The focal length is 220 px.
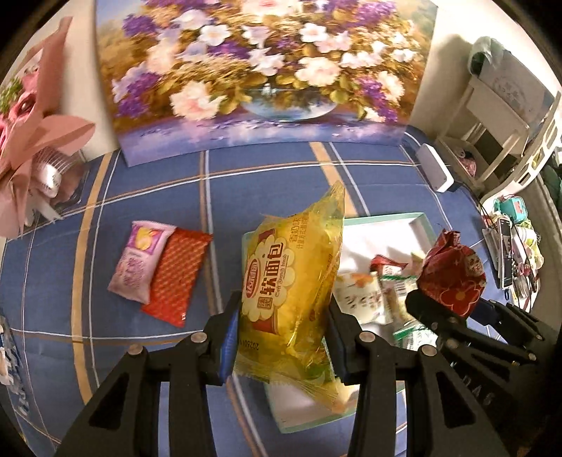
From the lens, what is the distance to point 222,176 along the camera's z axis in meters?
0.320

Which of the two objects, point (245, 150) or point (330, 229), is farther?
point (245, 150)

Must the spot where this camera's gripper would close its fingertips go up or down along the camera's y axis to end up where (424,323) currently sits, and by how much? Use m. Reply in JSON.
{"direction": "down", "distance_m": 0.018}

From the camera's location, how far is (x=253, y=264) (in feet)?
0.333

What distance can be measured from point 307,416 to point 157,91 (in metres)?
0.483

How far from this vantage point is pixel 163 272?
0.235m

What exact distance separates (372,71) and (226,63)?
254mm

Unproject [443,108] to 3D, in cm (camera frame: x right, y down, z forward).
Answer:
(51.1, -41.8, 43.1)

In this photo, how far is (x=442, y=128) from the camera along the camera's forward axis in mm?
488

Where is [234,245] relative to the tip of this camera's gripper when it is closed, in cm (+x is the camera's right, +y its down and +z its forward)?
(-5.8, -2.9, 14.1)

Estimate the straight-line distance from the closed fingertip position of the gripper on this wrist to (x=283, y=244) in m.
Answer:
0.047

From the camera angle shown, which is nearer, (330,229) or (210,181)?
(330,229)

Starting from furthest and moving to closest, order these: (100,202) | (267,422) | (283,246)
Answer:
(100,202), (267,422), (283,246)

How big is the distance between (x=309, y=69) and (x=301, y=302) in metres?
0.350

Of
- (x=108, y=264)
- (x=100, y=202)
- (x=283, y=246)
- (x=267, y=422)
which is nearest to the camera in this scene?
(x=283, y=246)

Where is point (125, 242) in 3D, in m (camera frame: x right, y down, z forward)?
(-0.223, 0.002, 0.254)

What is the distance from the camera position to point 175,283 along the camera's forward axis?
0.232 metres

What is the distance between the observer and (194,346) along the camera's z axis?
69 millimetres

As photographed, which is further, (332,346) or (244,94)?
(244,94)

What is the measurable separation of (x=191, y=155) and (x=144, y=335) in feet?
0.971

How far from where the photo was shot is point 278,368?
87mm

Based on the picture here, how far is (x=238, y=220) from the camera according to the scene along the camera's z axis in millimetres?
289

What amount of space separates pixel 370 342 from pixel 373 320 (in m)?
0.161

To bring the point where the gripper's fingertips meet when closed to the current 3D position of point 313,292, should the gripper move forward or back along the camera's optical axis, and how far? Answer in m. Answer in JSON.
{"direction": "back", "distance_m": 0.038}

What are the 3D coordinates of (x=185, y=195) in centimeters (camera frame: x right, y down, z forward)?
(-14.2, -6.8, 29.8)

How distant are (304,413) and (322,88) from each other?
1.542 feet

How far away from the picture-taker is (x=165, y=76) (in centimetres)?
21.6
